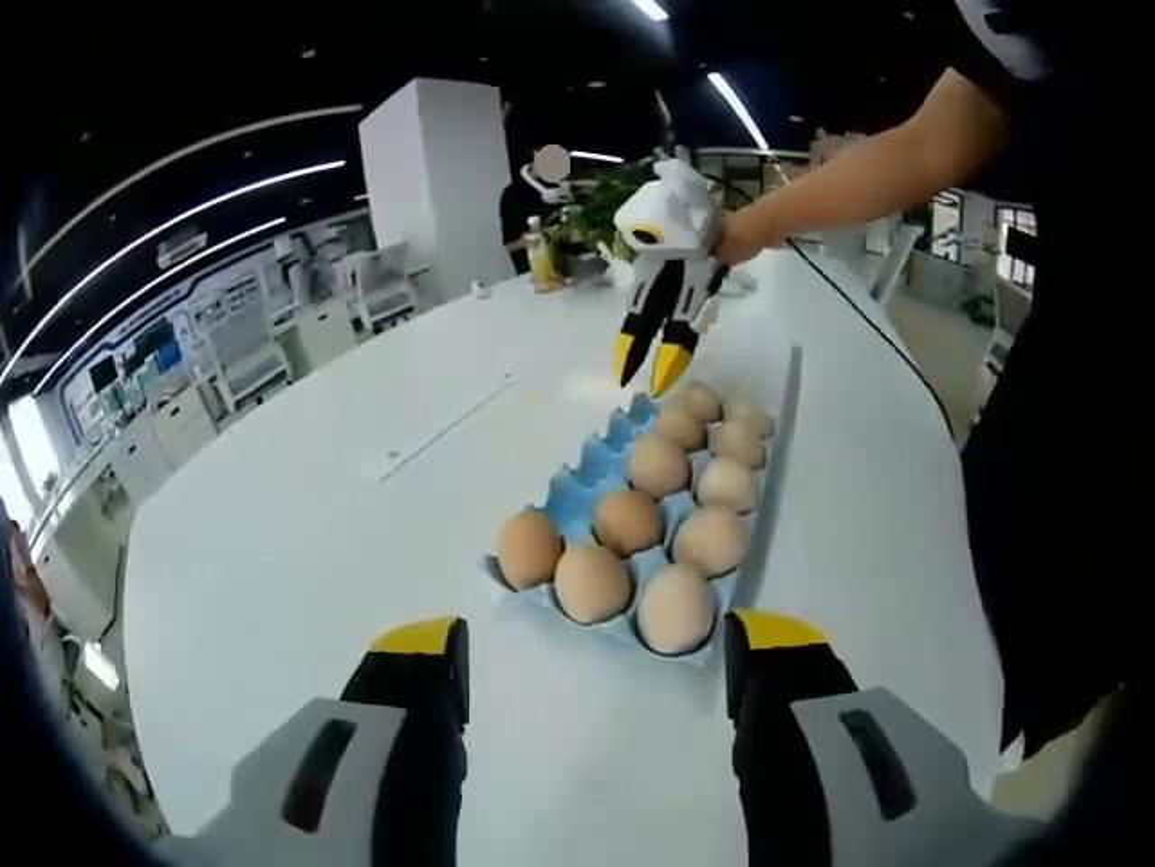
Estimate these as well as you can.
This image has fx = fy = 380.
Moving the smooth tan egg at (527, 537) toward the pale egg at (711, 537): is that a move to the left or to the right in this view? -> right
Fingers open to 8.8 centimetres. Is the smooth tan egg at (527, 537) narrow enough for them? (yes/no) -> yes
Quick one: the brown egg at (591, 582) wider than 8 centimetres? (yes/no) -> no
